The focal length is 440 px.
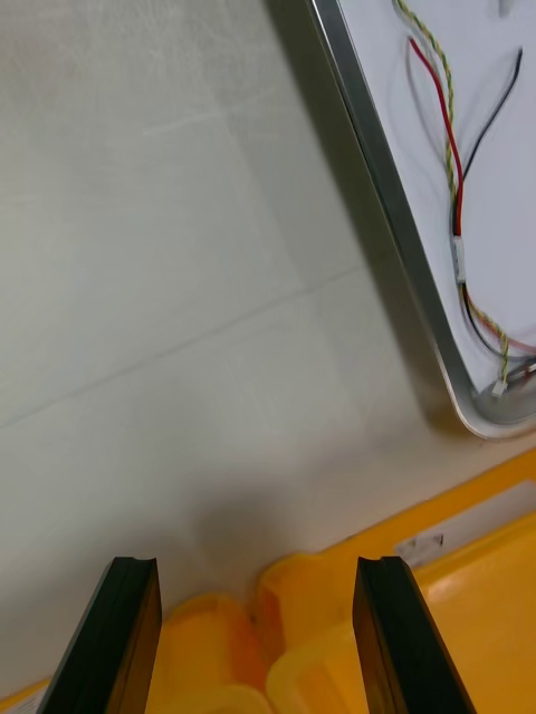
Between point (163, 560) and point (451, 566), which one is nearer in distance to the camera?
point (451, 566)

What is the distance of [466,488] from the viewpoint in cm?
28.6

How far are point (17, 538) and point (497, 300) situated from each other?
302 mm

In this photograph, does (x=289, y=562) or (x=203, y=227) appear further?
(x=289, y=562)

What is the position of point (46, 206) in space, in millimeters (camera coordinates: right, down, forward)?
(-96, -68, 198)

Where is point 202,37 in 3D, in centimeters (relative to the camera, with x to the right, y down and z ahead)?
(-2.4, -14.0, 19.1)

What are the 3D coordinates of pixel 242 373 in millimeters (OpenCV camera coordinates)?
(-8, 9, 236)

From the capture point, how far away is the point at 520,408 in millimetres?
266

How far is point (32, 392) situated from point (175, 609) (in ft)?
0.543

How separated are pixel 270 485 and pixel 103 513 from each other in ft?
0.316

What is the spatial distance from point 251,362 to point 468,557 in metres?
0.149

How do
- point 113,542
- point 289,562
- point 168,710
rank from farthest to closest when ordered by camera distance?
1. point 289,562
2. point 113,542
3. point 168,710

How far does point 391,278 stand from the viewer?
0.237 metres

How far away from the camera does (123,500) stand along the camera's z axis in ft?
0.808

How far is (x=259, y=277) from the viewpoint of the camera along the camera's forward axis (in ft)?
0.737

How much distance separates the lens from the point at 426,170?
0.223 metres

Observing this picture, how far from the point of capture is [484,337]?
0.843ft

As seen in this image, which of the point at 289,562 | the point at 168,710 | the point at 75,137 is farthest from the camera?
the point at 289,562

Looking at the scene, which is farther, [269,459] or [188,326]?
[269,459]

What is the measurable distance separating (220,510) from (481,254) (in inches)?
8.16

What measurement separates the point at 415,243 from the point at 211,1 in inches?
5.58

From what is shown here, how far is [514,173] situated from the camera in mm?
231

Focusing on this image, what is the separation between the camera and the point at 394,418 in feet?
0.866
